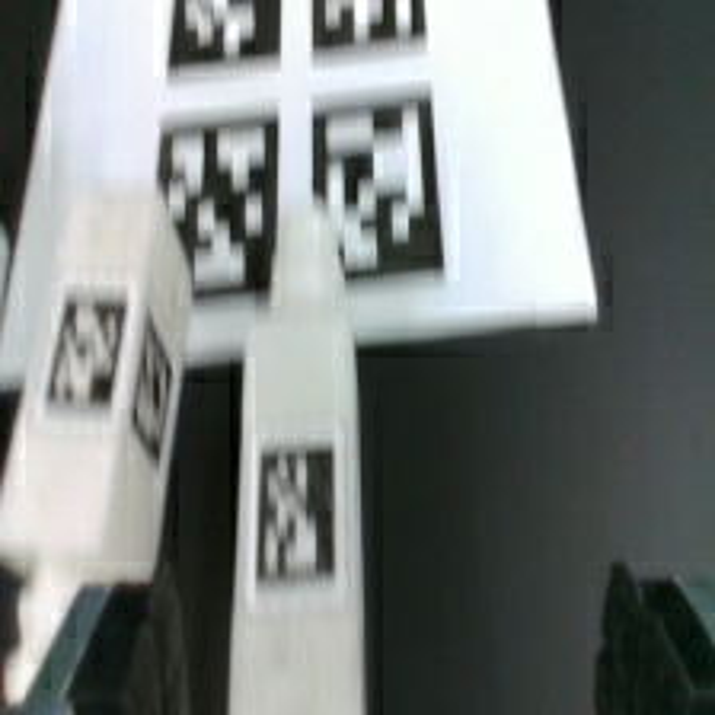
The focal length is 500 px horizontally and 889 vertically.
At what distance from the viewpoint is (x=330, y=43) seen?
0.222 meters

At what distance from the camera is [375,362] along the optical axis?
17.4 centimetres

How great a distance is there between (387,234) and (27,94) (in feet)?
0.544

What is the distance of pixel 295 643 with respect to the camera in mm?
118

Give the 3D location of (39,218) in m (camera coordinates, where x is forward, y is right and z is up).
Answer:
(0.201, -0.128, 0.030)

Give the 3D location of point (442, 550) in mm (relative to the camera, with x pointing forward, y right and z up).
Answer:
(154, 24, -34)

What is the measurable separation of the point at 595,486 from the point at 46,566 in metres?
0.156

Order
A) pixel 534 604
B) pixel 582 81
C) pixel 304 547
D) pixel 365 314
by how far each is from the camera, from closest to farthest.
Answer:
pixel 304 547 → pixel 534 604 → pixel 365 314 → pixel 582 81

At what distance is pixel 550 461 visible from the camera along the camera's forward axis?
161mm

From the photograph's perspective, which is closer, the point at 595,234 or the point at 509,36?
the point at 595,234

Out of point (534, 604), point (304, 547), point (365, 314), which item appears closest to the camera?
point (304, 547)

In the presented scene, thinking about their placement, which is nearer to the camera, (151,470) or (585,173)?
(151,470)

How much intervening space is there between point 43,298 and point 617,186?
217mm

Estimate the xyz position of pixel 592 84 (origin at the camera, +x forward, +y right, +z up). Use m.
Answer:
(0.208, 0.094, 0.062)

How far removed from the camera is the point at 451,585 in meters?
0.150

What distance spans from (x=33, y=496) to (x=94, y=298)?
3.5 centimetres

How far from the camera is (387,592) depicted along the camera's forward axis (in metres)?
0.151

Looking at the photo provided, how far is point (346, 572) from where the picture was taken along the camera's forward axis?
0.123 meters

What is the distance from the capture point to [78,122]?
0.216m

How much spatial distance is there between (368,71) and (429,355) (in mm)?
82

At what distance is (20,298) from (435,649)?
16.6 centimetres

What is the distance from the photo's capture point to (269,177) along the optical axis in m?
0.201
